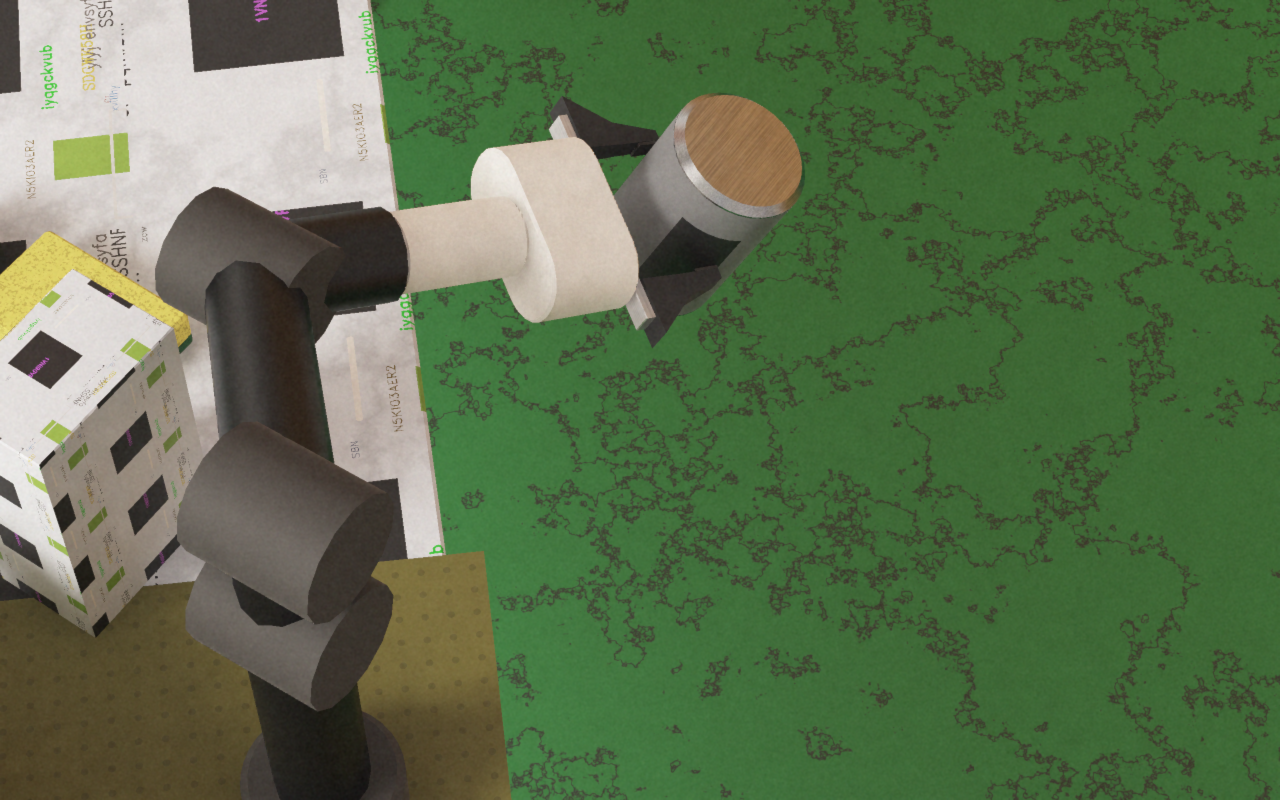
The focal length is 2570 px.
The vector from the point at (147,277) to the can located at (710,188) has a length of 0.36 m.
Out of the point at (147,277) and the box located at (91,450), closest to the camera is the box located at (91,450).
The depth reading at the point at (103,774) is 1.28 m.
